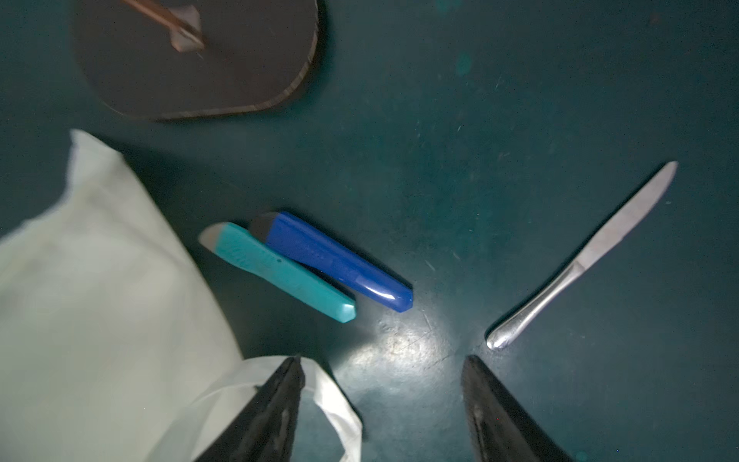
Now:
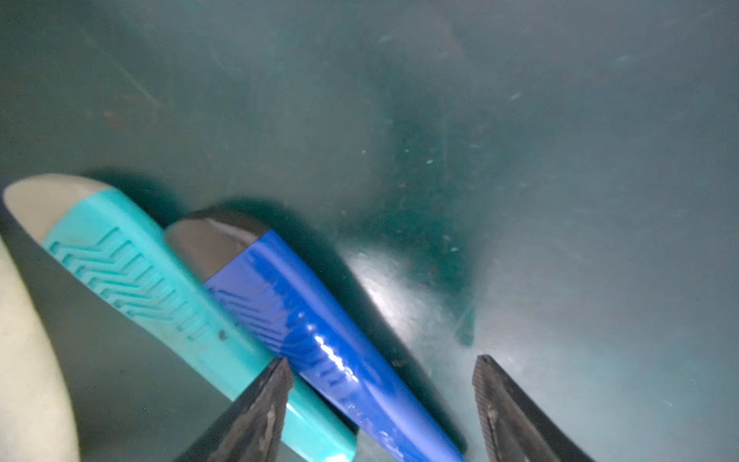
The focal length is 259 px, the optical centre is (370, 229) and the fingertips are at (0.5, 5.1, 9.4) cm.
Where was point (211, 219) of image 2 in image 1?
[260, 214]
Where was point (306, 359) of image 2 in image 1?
[308, 255]
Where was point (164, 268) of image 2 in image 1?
[252, 242]
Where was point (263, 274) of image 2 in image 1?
[283, 226]
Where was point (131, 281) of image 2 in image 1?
[243, 251]
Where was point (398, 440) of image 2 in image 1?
[359, 287]
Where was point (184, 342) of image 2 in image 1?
[266, 269]
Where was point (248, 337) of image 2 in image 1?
[289, 260]
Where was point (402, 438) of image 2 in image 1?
[359, 285]
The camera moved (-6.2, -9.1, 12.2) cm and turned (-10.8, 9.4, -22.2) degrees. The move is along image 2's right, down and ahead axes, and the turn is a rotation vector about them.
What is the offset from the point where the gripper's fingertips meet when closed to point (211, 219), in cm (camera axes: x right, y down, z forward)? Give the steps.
Match in image 1: (260, 214)
Lens distortion: small
With the camera's turn undone = (260, 214) rotated by (10.8, -9.4, 22.2) degrees = (226, 106)
Parallax in y = 106 - 219 = -113 px
Pixels from centre = 106 - 229 = -123 px
Depth = (focal length · move down - pixels from centre · move ahead) / parallax = (259 · (-9.1) - (-123) · 12.2) / (-113) = (-2356.9 - (-1500.6)) / (-113) = -856.3 / (-113) = 7.6 cm
Right of the camera = (x - centre x) · depth / focal length = (211 - 370) · 7.6 / 259 = -4.7 cm
Down from the camera = (y - centre y) · depth / focal length = (219 - 229) · 7.6 / 259 = -0.3 cm
Offset = (right, down, depth) - fingertips = (-4.7, -0.3, 7.6) - (0.5, 5.1, 9.4) = (-5.2, -5.4, -1.8) cm
Between the fingers? no
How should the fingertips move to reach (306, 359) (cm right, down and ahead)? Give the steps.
Match in image 1: (308, 255)
Lens distortion: small
With the camera's turn undone = (308, 255) rotated by (10.8, -9.4, 22.2) degrees = (265, 172)
Parallax in y = 172 - 359 = -187 px
Pixels from centre = 172 - 229 = -57 px
Depth = (focal length · move down - pixels from centre · move ahead) / parallax = (259 · (-9.1) - (-57) · 12.2) / (-187) = (-2356.9 - (-695.4)) / (-187) = -1661.5 / (-187) = 8.9 cm
Right of the camera ≈ -2.2 cm
Down from the camera ≈ 4.2 cm
Offset = (right, down, depth) - fingertips = (-2.2, 4.2, 8.9) - (0.5, 5.1, 9.4) = (-2.7, -0.9, -0.5) cm
Between the fingers? maybe
